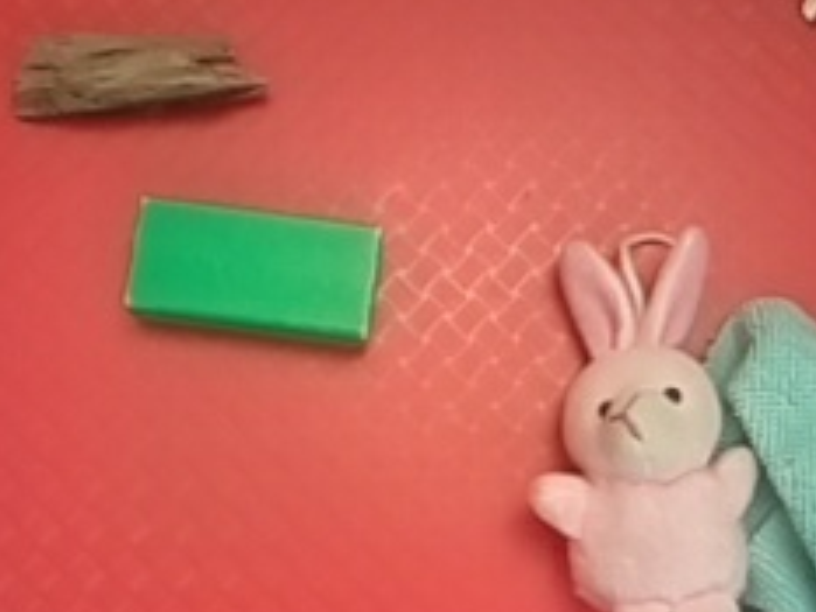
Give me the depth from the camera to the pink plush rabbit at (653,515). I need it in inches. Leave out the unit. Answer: 10.8
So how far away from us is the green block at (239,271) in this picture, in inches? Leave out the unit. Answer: 11.7
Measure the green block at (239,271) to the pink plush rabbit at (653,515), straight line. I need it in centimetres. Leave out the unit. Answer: 12.0
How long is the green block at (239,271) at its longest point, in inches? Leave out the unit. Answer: 2.4
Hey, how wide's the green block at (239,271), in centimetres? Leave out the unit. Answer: 3.0
